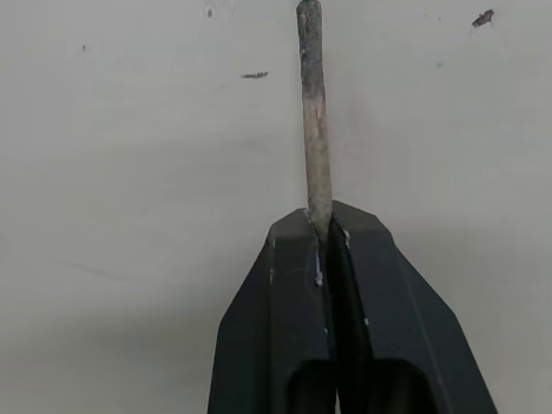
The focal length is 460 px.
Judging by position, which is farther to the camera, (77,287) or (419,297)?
(77,287)

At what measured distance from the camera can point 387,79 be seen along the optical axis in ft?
0.35

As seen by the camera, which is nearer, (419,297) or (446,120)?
(419,297)

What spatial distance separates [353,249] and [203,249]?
0.114ft

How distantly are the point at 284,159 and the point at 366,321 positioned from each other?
4.7 centimetres

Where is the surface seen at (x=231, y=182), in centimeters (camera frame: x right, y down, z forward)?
(-1.0, -0.5, 10.1)

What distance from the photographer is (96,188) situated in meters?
0.10

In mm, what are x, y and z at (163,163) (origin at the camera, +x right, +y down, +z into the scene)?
(-25, -10, 102)

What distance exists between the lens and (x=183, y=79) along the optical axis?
0.349ft

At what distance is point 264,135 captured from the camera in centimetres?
10.3

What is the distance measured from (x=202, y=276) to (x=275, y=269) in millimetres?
28

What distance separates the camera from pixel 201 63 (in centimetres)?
10.7

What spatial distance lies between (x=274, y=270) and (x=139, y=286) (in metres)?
0.04

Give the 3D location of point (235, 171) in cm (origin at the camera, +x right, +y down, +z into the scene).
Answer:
(-0.9, -0.8, 10.1)

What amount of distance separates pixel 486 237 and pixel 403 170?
22mm

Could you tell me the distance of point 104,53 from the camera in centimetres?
10.8

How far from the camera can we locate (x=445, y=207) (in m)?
0.10

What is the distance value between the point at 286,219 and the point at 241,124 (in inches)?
0.98

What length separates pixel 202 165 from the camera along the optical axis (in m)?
0.10

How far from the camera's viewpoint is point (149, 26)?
0.11 metres

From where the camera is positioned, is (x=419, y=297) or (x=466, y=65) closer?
(x=419, y=297)
